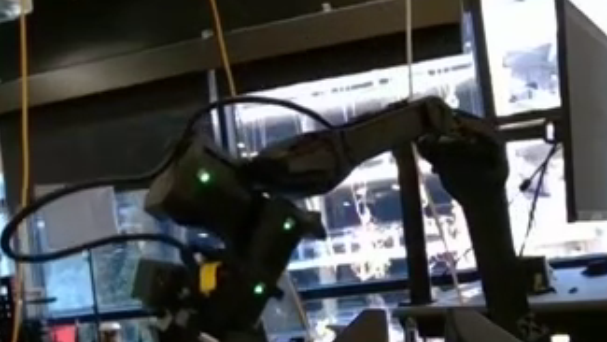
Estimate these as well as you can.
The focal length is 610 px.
Distance of the spot at pixel (318, 85) from the lens?
Answer:
11.1 feet.
Distance of the spot at pixel (594, 171) from the lens?
Answer:
3.5 feet.
Distance of the spot at pixel (92, 152) from the lens?
Answer:
12.0 feet.
Distance of the spot at pixel (101, 96) from the lens?
Answer:
12.0 feet.
Distance of the spot at pixel (318, 28) from the lens?
Answer:
10.9 feet.
Distance of the spot at pixel (430, 12) from the lens?
Answer:
10.5 feet.
Let me check the distance from the spot at pixel (238, 230) to the spot at pixel (430, 12).
Answer:
9.6 feet.
Quick one: depth of the spot at pixel (238, 230)?
Answer:
1.6 feet.
